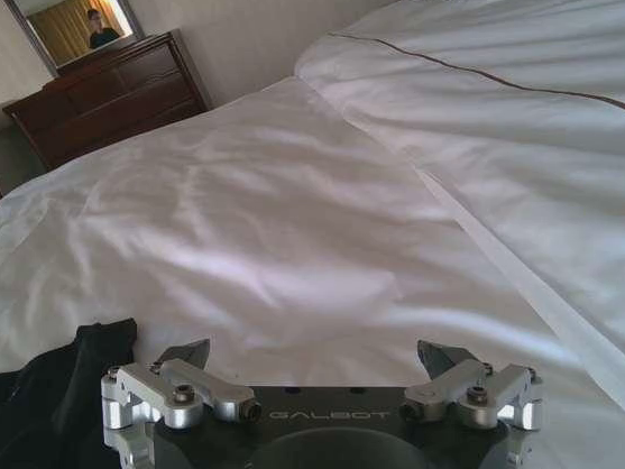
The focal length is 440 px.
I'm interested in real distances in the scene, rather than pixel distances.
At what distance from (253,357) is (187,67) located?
2.75 meters

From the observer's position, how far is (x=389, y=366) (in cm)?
31.9

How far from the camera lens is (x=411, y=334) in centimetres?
33.8

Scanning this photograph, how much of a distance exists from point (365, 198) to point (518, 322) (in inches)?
10.77

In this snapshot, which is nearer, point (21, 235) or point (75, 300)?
point (75, 300)

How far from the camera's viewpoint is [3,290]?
0.71m

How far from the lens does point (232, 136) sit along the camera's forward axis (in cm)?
98.5

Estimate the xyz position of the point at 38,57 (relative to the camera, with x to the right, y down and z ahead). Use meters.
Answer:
(-1.887, -1.221, 2.959)

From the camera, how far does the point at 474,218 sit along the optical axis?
14.92 inches

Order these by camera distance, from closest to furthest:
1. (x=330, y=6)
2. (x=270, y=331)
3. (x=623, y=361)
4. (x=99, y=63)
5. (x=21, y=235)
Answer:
(x=623, y=361)
(x=270, y=331)
(x=21, y=235)
(x=99, y=63)
(x=330, y=6)

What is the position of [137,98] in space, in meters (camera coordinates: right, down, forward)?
(-1.123, -0.876, 2.787)

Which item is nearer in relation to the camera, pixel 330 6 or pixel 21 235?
pixel 21 235

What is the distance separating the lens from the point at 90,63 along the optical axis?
2873mm

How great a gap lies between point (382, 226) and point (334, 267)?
0.267 feet

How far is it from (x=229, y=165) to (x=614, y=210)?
0.62 m

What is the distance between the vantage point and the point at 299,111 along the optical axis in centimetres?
100.2

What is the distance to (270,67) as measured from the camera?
3292 millimetres

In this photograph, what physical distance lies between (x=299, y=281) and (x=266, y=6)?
10.341ft

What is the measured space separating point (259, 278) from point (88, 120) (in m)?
2.81

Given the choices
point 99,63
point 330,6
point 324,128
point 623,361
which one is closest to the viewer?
point 623,361

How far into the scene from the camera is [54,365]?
18.13 inches

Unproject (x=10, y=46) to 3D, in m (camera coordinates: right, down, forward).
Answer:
(-2.063, -1.289, 2.928)

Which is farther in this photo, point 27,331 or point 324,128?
point 324,128
